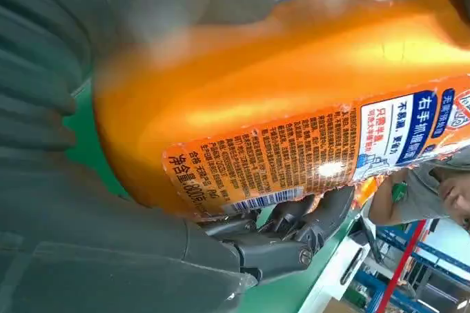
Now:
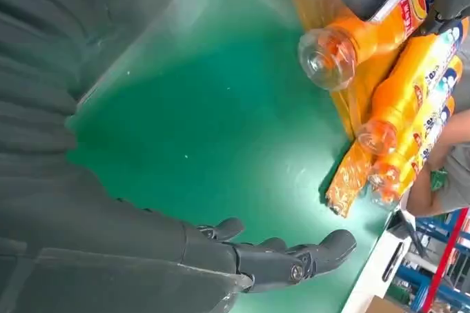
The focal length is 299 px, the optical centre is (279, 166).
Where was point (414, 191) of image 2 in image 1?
[376, 200]
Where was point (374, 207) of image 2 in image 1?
hidden
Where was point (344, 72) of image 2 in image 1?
moved
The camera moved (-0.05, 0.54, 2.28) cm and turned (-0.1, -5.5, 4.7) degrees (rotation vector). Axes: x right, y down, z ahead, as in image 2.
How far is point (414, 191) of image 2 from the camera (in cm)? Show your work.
Match in image 1: (376, 200)
Lens distortion: small
With the camera's turn undone = (376, 200) rotated by (0.1, 5.5, -4.7) degrees = (411, 191)
Shift in x = 411 - 414 = -3 px, too small to triangulate
Depth by eye ~ 98.9 cm
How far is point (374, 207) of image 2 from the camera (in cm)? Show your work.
Match in image 1: hidden, so can't triangulate
Depth by eye ~ 73.9 cm
